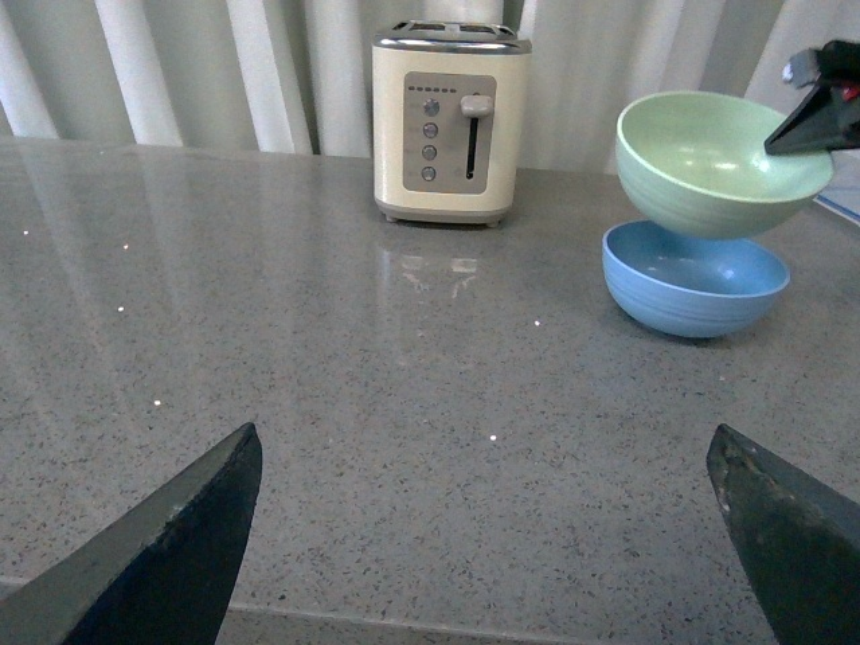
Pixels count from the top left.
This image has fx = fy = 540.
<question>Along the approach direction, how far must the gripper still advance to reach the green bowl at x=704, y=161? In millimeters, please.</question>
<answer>381 millimeters</answer>
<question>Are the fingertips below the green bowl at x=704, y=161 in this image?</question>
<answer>Yes</answer>
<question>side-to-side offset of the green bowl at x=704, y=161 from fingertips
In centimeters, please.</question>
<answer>Right: 22.4 centimeters</answer>
